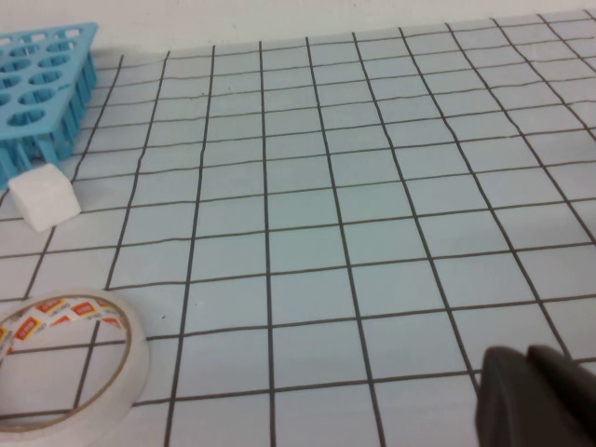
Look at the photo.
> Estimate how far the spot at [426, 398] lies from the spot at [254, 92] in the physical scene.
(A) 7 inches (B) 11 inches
(B)
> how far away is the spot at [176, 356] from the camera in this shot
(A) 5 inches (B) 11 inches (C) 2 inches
(B)
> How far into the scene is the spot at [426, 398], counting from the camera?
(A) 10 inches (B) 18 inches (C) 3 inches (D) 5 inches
(A)
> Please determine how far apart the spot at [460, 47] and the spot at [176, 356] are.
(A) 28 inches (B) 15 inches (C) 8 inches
(B)
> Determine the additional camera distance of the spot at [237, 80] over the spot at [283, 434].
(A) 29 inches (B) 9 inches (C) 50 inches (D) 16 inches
(B)
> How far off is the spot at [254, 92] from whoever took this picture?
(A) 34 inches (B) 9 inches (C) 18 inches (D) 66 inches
(C)
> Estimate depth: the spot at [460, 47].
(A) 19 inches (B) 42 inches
(A)
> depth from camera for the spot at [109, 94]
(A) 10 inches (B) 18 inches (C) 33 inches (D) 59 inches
(B)
